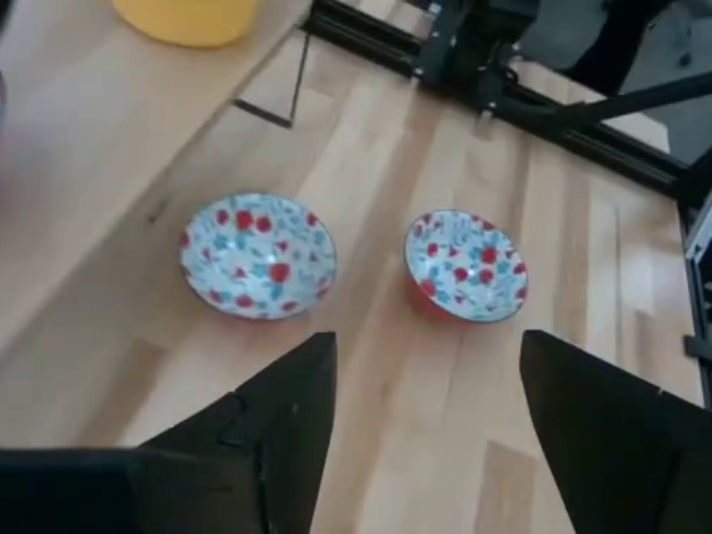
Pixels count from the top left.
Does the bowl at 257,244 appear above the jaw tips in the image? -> yes
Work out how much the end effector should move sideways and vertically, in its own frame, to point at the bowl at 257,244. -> left by 0.129 metres, down by 0.066 metres
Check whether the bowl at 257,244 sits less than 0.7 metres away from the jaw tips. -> yes
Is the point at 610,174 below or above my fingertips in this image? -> above
